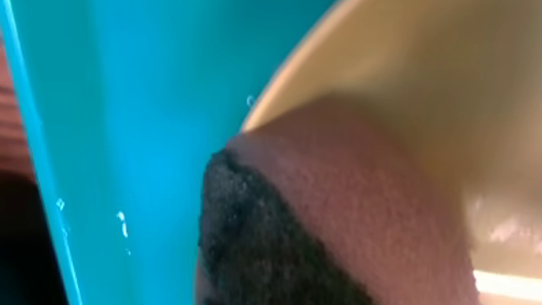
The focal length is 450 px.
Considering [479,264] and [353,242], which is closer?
[353,242]

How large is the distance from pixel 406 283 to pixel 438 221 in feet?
0.05

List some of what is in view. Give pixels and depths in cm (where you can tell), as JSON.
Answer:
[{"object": "brown sponge", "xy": [358, 247], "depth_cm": 7.4}, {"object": "tray floor", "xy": [137, 111]}]

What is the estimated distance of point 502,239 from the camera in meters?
0.09

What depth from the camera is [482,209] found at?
0.09 m

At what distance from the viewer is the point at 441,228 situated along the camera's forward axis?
87mm

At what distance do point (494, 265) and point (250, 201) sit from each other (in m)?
0.06

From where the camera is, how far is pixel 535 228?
9.0cm

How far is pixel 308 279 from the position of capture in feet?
0.24

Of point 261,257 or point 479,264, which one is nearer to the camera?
point 261,257

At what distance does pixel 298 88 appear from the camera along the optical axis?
0.09m

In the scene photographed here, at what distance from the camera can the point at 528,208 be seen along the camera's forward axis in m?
0.09

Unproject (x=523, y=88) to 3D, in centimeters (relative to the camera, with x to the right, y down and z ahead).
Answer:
(4.4, -1.1, 8.1)

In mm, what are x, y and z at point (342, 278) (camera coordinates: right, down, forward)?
(11, 20, 71)

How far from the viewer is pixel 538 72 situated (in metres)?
0.08

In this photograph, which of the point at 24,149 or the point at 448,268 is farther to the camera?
the point at 24,149

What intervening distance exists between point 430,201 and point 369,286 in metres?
0.02
